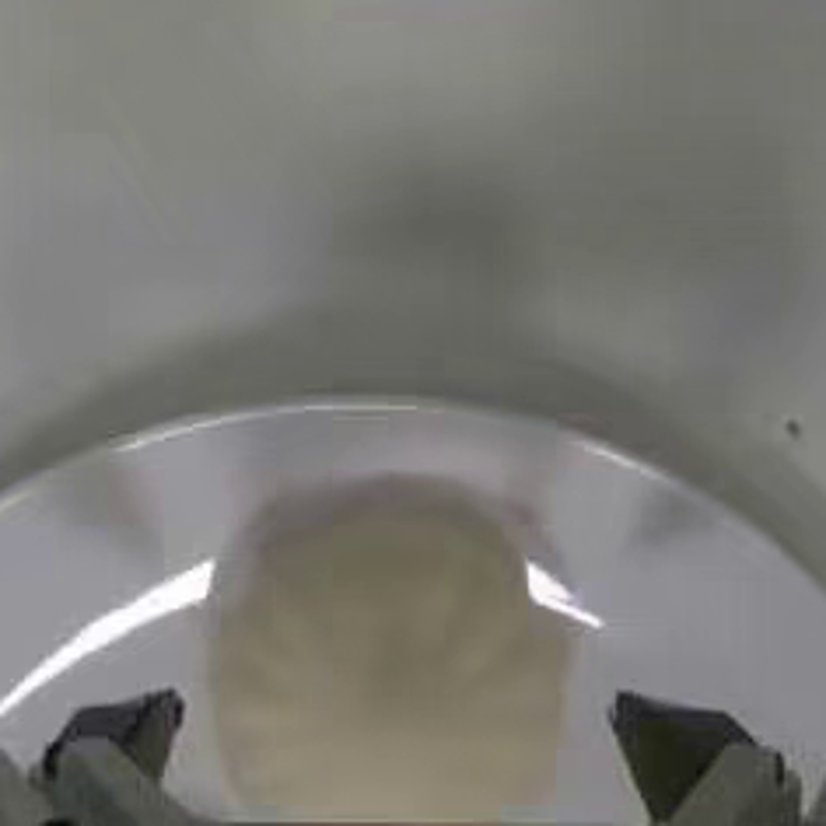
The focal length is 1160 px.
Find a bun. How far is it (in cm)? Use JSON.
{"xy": [379, 649], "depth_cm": 27.2}
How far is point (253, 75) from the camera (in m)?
0.287
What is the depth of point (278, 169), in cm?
28.7
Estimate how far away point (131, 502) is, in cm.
26.3
